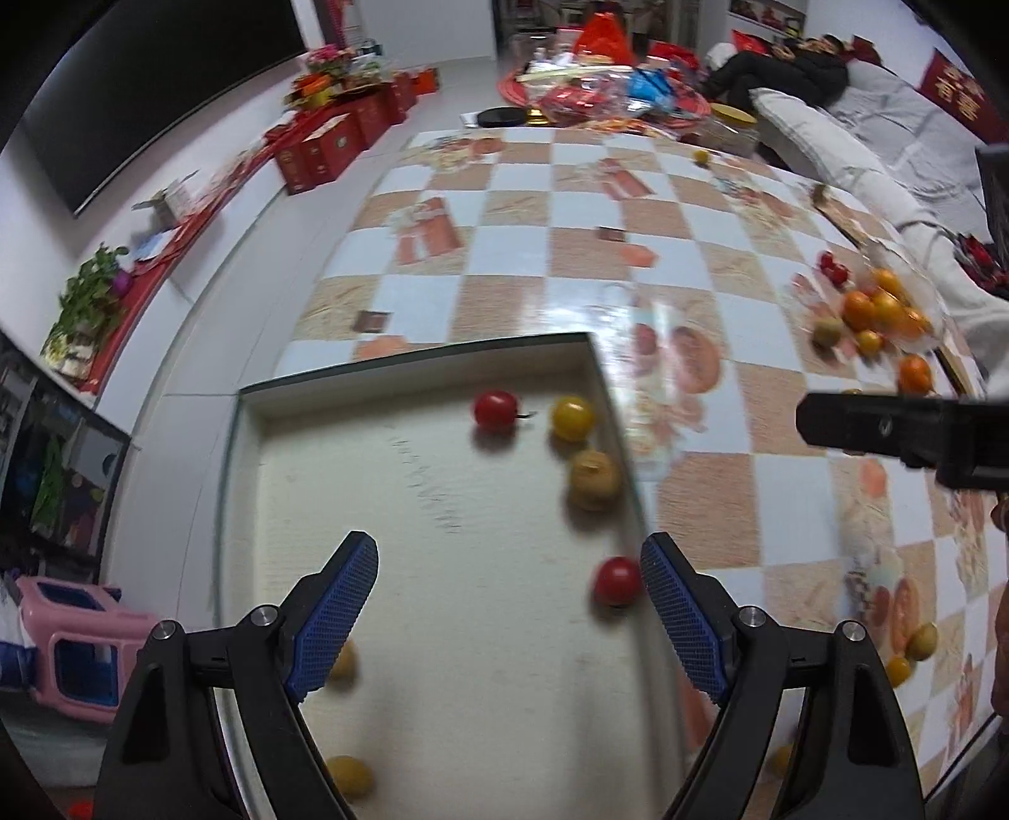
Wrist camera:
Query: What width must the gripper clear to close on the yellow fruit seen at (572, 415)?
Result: 0.9 inches
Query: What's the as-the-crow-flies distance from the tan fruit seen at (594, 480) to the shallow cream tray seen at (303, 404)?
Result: 6.7 inches
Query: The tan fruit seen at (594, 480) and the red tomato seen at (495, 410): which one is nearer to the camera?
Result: the tan fruit
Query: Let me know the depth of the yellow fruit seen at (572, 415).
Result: 7.6 inches
